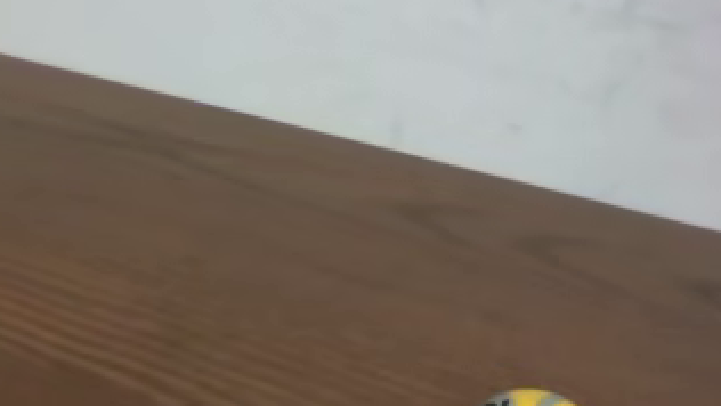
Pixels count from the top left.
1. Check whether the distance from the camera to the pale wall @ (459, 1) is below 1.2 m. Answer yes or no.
Yes.
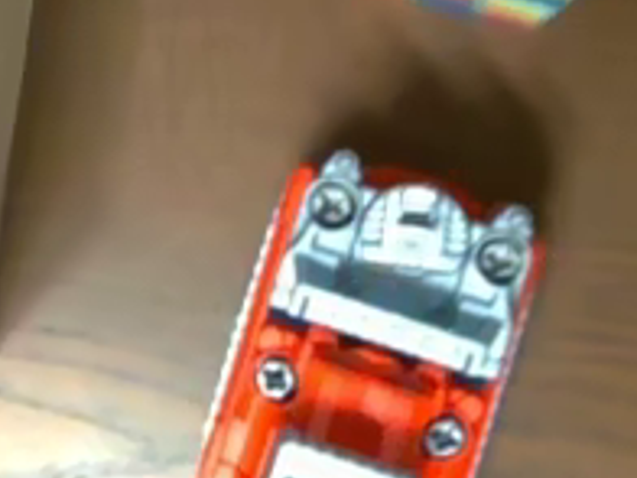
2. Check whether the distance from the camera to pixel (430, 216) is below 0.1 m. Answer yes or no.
No.
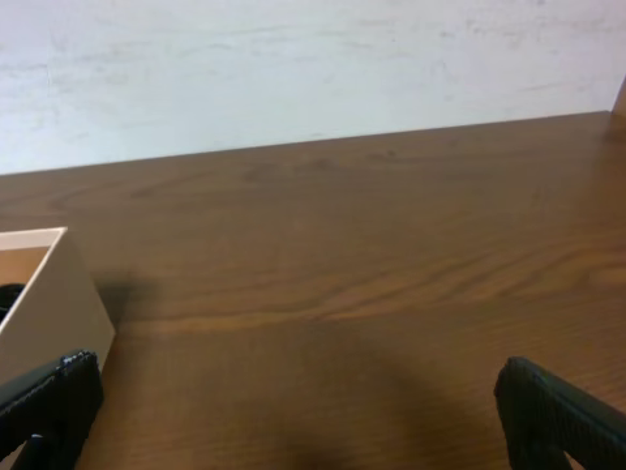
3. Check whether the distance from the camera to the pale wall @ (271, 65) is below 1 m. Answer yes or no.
Yes.
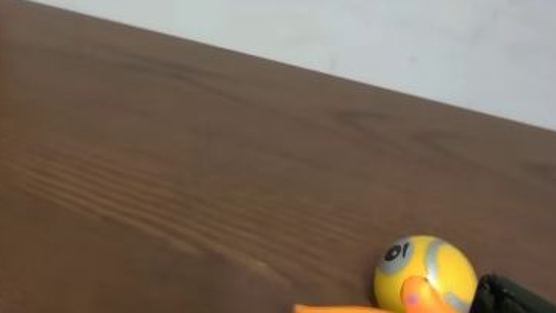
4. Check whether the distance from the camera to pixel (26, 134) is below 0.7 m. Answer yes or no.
Yes.
